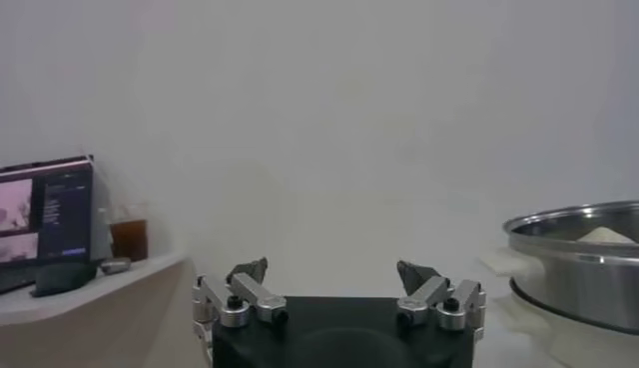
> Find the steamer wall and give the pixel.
<579, 263>
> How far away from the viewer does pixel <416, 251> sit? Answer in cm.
About 70.7 cm.
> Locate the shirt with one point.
Not in view.
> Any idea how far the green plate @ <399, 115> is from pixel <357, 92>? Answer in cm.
Green plate not found.
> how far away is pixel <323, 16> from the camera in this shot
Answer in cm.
About 71.5 cm.
